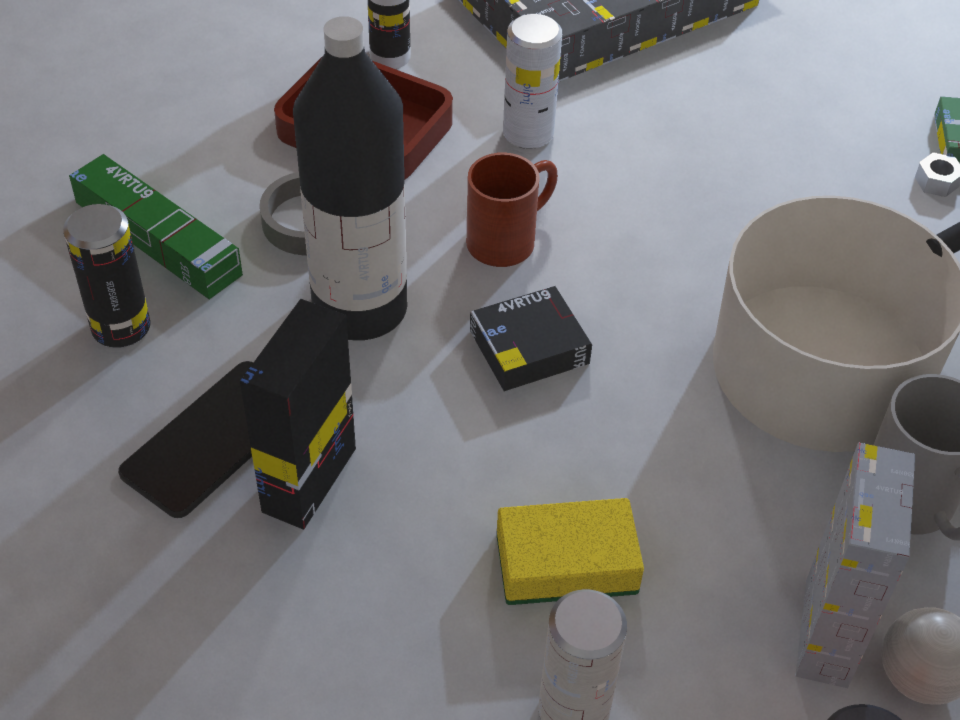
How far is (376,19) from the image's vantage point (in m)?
1.50

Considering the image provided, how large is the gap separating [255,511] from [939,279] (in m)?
0.62

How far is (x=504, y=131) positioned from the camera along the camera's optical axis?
146.6 cm

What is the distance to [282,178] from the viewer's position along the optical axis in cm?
139.4

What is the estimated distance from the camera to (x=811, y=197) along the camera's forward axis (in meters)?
1.26

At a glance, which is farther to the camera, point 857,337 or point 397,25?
point 397,25

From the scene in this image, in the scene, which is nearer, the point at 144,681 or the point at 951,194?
the point at 144,681

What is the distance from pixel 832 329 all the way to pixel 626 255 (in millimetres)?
206

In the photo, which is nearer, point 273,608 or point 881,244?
point 273,608

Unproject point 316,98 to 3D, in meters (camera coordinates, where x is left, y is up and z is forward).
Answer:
(0.127, 0.203, 1.110)

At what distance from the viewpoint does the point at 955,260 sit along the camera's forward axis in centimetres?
121.5

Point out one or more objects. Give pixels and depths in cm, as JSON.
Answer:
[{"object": "box", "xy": [530, 338], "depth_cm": 126.2}, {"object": "sponge", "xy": [568, 550], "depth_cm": 111.0}]

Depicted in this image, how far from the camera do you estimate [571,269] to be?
135.7 cm

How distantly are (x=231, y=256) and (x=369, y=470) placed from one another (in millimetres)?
257

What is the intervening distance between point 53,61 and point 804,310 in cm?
83.7

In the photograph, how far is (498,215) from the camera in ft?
4.28

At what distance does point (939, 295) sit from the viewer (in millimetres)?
1248

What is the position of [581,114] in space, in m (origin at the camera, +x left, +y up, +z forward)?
(-0.107, 0.259, 1.503)
